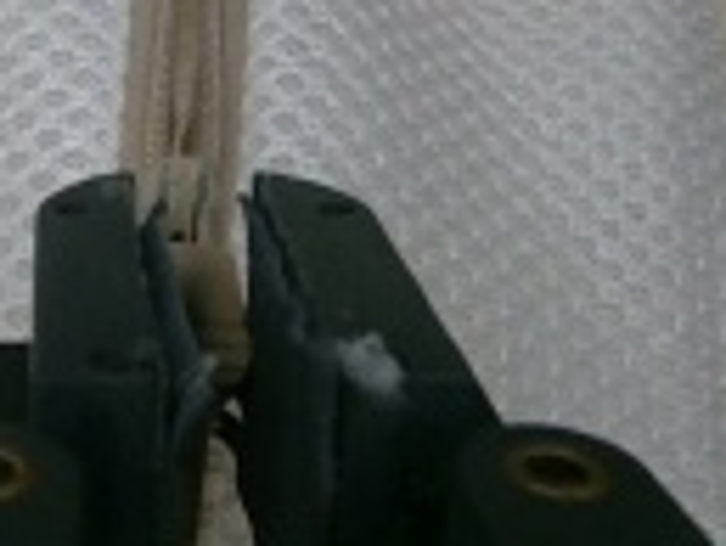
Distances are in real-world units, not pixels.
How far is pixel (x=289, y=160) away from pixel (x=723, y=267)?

Straight line: 52 mm.

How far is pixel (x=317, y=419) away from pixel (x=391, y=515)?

Straight line: 8 mm.

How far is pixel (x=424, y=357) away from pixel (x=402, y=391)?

Straight line: 3 mm.

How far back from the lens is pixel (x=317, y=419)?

That's 81 mm.

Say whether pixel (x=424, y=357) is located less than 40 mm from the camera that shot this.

no

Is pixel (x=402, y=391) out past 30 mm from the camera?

yes

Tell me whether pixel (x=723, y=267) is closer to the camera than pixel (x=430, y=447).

no

